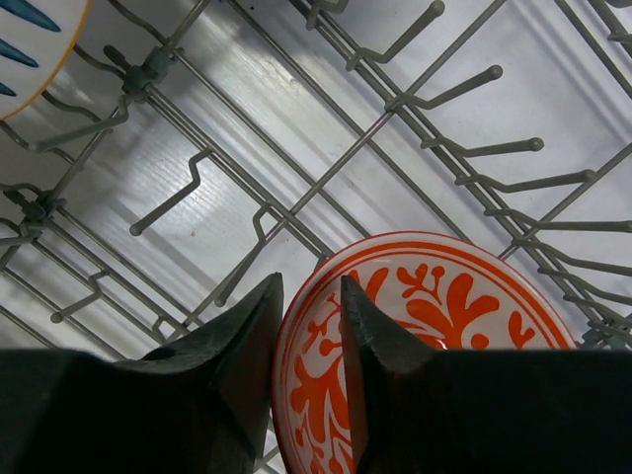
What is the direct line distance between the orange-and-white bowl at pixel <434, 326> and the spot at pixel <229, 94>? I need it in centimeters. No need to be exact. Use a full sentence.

Measured in 3D, the distance from the orange-and-white bowl at pixel <434, 326> to the spot at pixel <229, 94> is 18 cm.

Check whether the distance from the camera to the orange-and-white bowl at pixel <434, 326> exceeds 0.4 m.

no

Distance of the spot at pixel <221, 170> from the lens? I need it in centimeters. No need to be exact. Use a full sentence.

The distance from the camera to the spot at pixel <221, 170> is 25 cm.

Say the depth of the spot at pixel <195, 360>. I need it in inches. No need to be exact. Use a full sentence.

The distance from the camera to the spot at pixel <195, 360> is 3 in.

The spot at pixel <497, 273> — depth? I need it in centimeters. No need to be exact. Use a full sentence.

Seen from the camera, the spot at pixel <497, 273> lies at a depth of 14 cm.

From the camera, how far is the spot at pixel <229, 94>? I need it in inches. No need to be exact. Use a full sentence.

From the lens, the spot at pixel <229, 94> is about 9 in away.

